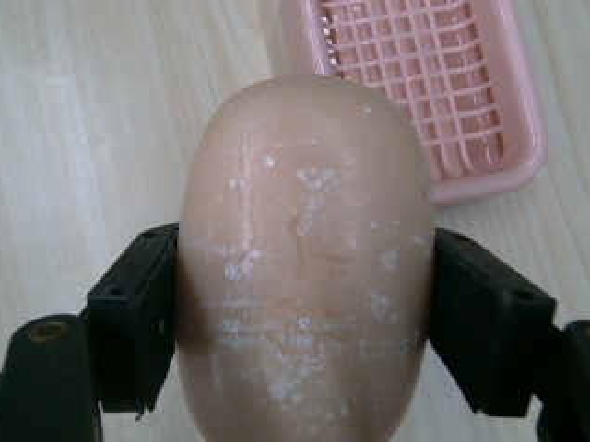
d_depth(the dish at 506,139, the spot at 227,382)	10.1 centimeters
the soap bar at 305,256 depth	6.9 centimeters
line length the spot at 227,382 to the spot at 561,383	5.4 centimeters
the spot at 288,100 distance to camera	7.5 centimeters
the spot at 412,35 depth from viewpoint	18.0 centimeters
far object the spot at 448,354 vs the spot at 377,76	the spot at 377,76
estimated depth of the spot at 163,301	7.4 centimeters
